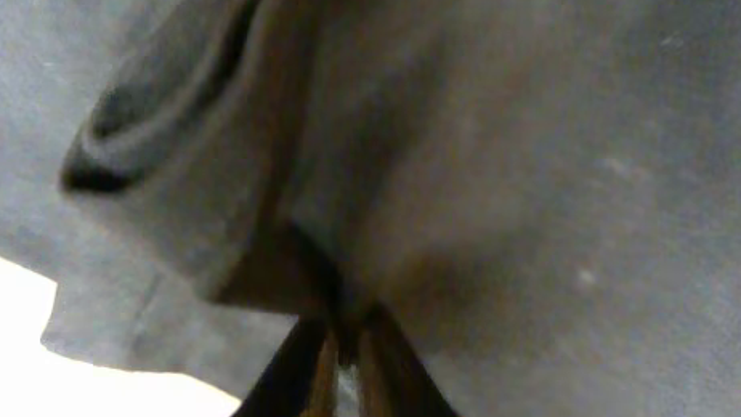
Query: Tool tip moves 0.8 inches along its heading. Still short of the black garment seen at (568, 165) afterwards? Reply YES or NO.
Result: NO.
Query: Looking down from my wrist, is the black garment seen at (568, 165) off to my left? Reply YES or NO.
Result: NO.
Query: In the camera on the hand, the black garment seen at (568, 165) is how much up or down from the gripper center line? Round it.
Result: 1 inch up.
